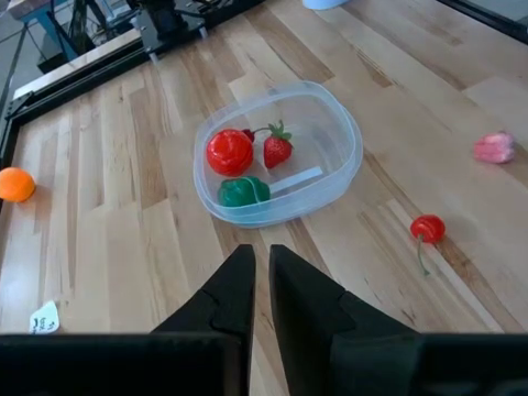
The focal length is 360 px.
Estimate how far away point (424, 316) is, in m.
0.269
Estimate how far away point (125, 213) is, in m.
0.449
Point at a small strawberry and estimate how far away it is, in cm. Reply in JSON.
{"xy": [277, 144], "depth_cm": 39.5}
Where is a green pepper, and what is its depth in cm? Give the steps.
Position in the image: (243, 191)
Opposite edges: (217, 196), (267, 186)
Apparent size = √((267 − 217)² + (196 − 186)²) = 51 px
Physical size ≈ 5.2 cm
Depth = focal length × physical size / apparent size = 360 × 5.2 / 51 = 36.7 cm
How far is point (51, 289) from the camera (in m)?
0.415
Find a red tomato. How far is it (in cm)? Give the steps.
Position in the image: (230, 149)
Opposite edges: (207, 152), (252, 152)
Apparent size = 252 − 207 = 45 px
Physical size ≈ 5.1 cm
Depth = focal length × physical size / apparent size = 360 × 5.1 / 45 = 40.8 cm
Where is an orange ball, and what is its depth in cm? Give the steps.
Position in the image: (13, 182)
Opposite edges: (13, 167), (13, 201)
Apparent size = 201 − 167 = 34 px
Physical size ≈ 5.0 cm
Depth = focal length × physical size / apparent size = 360 × 5.0 / 34 = 52.9 cm
